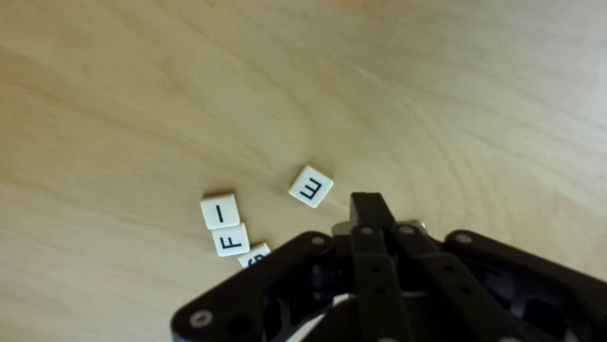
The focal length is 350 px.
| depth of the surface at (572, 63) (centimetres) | 18 |
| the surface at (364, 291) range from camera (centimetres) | 9 |
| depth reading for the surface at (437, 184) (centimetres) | 20 |
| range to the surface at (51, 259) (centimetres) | 20 |
